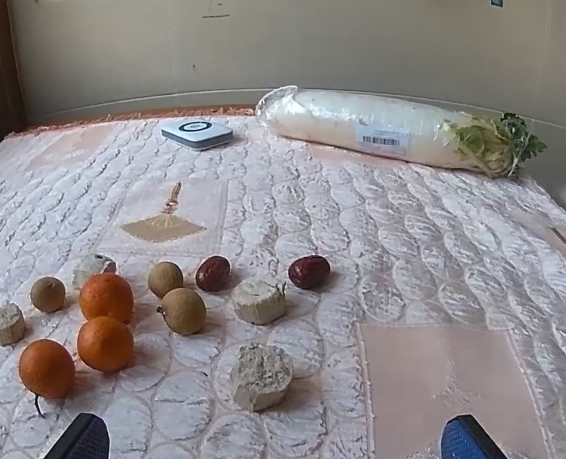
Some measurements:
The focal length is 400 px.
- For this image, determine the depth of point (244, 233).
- 31.6 cm
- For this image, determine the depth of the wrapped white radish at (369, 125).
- 42.8 cm
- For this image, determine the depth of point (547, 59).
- 70.7 cm
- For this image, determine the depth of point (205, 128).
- 49.0 cm
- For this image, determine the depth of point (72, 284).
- 26.0 cm
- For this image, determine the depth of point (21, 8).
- 64.5 cm
